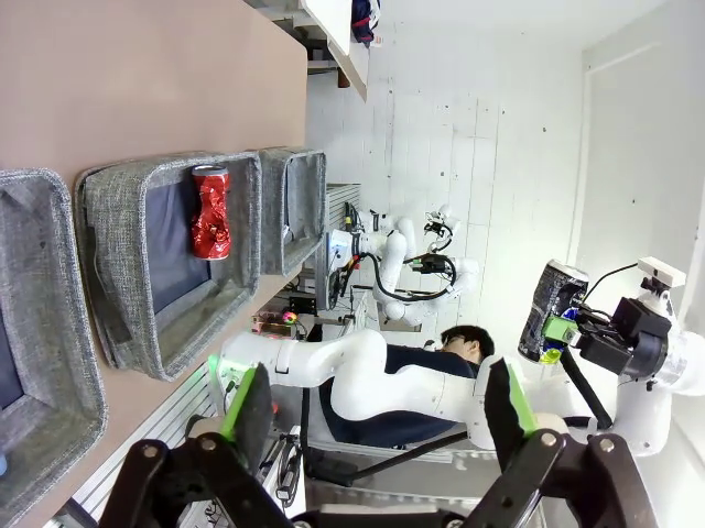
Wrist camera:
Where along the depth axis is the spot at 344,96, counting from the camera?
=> roughly 336cm
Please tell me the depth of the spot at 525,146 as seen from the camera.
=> roughly 317cm
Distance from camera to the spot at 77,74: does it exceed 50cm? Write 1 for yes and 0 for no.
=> 0
